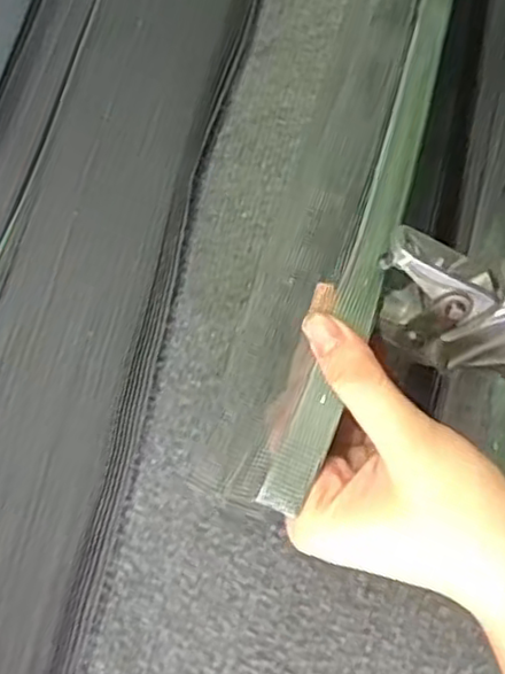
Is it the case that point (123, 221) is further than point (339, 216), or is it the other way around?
point (123, 221)

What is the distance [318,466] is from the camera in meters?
0.286

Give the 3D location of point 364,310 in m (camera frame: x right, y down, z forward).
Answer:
(0.042, -0.011, 0.287)

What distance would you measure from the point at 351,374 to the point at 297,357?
0.037m

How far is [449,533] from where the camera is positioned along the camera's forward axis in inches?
10.80

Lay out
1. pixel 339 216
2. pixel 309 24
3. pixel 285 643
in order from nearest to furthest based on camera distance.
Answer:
pixel 339 216 < pixel 285 643 < pixel 309 24

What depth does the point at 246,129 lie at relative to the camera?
18.96 inches

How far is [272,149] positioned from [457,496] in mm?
277

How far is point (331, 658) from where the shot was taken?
1.428 ft

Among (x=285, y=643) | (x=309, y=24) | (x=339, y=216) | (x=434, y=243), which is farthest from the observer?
(x=309, y=24)

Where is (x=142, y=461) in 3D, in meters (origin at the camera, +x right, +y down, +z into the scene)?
(-0.062, 0.069, 0.460)

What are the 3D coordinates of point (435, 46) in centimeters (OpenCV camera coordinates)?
(8.3, -13.2, 32.7)

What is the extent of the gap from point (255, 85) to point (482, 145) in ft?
0.503

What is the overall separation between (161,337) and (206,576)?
0.135 meters

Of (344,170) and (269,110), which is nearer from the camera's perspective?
(344,170)

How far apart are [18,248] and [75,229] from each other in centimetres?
3.6

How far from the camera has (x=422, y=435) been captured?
270 millimetres

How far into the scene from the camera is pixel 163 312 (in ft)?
1.536

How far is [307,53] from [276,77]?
27 millimetres

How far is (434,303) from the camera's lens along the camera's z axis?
0.286 meters

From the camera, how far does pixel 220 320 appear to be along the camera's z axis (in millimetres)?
466

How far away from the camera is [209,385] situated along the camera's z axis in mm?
462

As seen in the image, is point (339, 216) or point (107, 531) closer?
point (339, 216)
